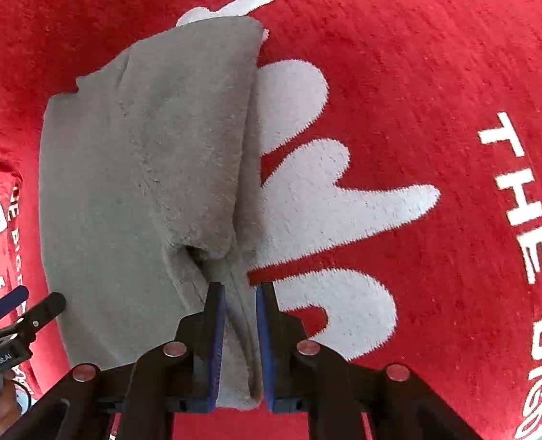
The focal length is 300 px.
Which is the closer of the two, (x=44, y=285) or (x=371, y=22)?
(x=371, y=22)

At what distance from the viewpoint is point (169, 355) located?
2.85 inches

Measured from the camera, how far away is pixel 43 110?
283mm

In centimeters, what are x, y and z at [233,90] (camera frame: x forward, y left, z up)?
(16.2, 2.0, 7.5)

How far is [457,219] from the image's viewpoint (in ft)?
0.450

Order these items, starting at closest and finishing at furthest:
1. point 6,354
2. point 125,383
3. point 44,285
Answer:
point 125,383 → point 6,354 → point 44,285

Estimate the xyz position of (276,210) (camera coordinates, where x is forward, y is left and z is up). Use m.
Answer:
(0.175, -0.003, 0.005)

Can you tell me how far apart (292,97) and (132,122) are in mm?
110

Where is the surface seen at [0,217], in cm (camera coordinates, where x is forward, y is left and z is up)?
(48.9, 63.5, 0.3)

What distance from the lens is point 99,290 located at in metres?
0.191

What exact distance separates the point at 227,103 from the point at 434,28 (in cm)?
15.1

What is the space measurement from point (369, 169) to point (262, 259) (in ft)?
0.264

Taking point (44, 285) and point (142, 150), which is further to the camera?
point (44, 285)

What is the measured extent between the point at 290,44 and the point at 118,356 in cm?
25.6

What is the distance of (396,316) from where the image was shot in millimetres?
146

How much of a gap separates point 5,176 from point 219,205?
511 mm

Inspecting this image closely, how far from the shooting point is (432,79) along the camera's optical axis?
147 millimetres

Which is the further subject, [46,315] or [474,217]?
[46,315]

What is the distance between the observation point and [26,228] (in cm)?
36.2

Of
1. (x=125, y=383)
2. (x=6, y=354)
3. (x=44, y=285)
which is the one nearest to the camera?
(x=125, y=383)

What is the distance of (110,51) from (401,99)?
0.946 feet

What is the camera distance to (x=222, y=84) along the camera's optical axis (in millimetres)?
160

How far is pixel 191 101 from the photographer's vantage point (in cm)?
16.3
